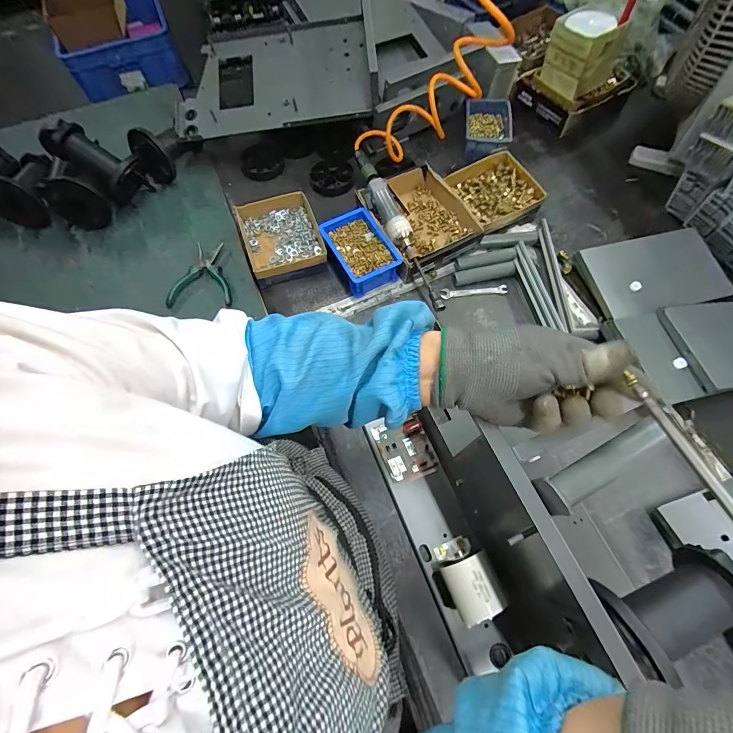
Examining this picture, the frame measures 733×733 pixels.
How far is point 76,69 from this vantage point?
145.7cm

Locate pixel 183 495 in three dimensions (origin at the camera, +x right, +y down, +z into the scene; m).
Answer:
(-0.097, 0.069, 0.196)

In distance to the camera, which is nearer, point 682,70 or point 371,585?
point 371,585

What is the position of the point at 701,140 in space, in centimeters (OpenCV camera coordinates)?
(60.6, -40.9, 66.6)

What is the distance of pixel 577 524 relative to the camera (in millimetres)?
507

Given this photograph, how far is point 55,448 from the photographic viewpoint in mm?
166

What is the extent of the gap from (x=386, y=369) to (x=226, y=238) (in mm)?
590

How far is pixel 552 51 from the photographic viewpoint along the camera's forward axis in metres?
0.789

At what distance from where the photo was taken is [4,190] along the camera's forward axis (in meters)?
0.716

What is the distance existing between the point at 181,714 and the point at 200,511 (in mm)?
83

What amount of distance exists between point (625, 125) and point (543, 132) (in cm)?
28.6

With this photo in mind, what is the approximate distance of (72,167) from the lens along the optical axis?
70.8 centimetres

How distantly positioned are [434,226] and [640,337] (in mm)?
405

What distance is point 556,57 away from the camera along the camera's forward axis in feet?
2.580

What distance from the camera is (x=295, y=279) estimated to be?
26.69 inches

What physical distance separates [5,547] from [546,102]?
1.112 metres

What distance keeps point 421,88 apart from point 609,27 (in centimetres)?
39.7

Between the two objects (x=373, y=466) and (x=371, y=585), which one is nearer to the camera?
(x=371, y=585)

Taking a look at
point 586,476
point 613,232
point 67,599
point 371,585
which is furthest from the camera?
point 613,232

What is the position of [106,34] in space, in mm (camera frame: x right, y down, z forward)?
(-912, -1163, 1289)

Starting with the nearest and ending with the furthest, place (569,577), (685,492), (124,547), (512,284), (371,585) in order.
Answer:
(124,547), (569,577), (371,585), (685,492), (512,284)

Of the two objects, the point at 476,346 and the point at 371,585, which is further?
the point at 371,585

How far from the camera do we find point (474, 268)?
2.201ft
